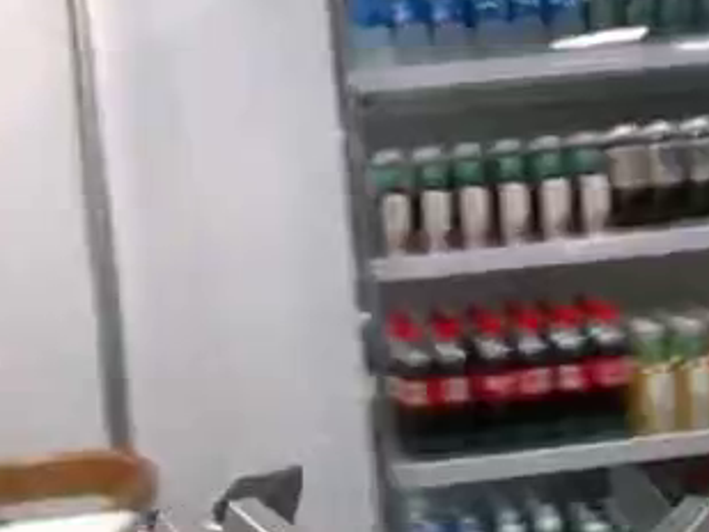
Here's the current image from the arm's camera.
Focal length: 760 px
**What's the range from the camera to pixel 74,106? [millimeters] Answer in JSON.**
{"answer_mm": 1924}

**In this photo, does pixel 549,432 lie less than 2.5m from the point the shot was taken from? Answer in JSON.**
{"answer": true}

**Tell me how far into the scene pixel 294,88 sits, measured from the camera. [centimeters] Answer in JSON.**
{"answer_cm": 190.5}

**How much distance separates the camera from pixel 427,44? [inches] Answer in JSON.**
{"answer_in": 54.9}

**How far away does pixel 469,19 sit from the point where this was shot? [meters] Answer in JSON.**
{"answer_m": 1.382}

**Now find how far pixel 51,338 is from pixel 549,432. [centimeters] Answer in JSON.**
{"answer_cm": 124.7}

